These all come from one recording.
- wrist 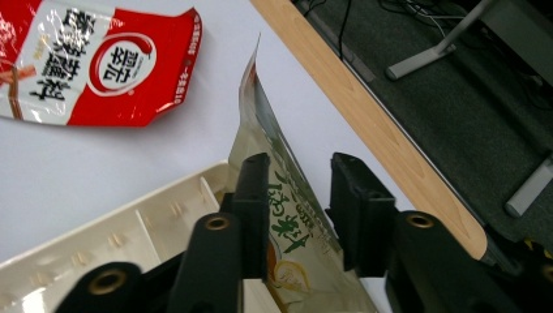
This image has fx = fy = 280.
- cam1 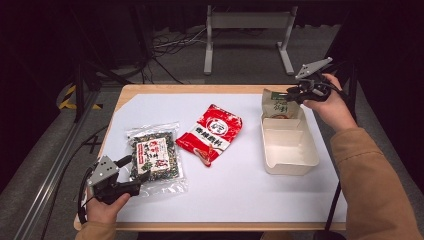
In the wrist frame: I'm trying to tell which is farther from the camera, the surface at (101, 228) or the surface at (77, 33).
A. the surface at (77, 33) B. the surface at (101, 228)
A. the surface at (77, 33)
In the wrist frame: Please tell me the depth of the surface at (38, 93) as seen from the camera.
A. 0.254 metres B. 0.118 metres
A. 0.254 metres
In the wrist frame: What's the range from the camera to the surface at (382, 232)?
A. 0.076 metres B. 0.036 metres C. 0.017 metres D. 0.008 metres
A. 0.076 metres
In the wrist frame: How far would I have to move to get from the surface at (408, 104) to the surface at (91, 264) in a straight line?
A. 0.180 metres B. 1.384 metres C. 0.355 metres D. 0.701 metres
B. 1.384 metres
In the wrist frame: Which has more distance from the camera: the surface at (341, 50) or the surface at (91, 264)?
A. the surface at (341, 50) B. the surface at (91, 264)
A. the surface at (341, 50)
